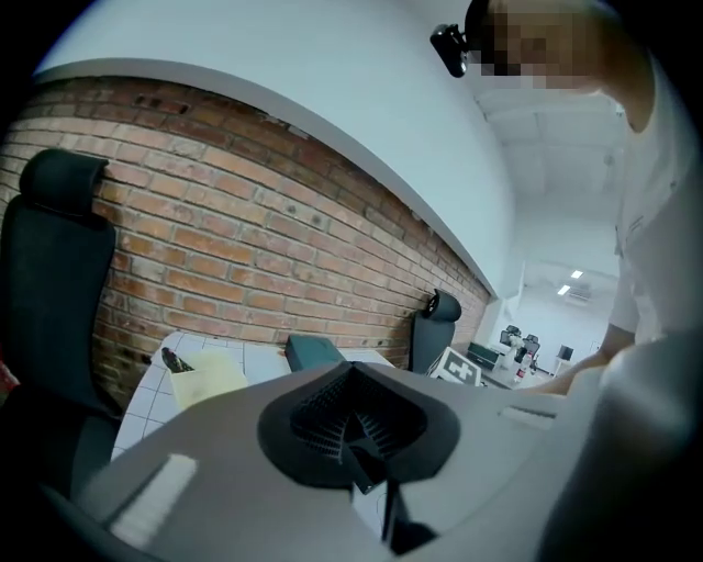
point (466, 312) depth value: 56 in
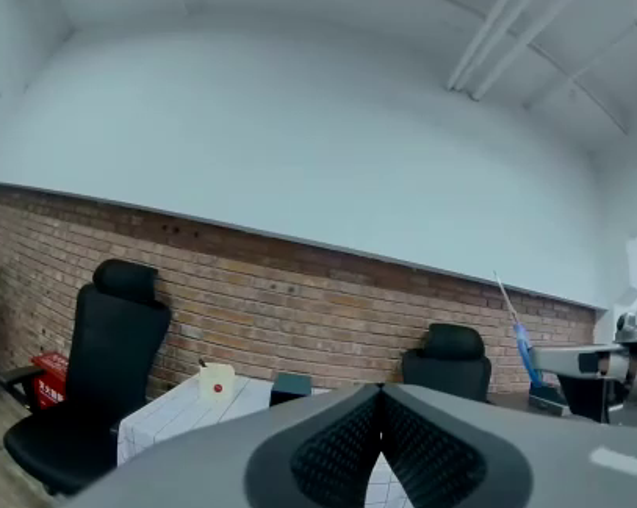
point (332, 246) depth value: 42 in
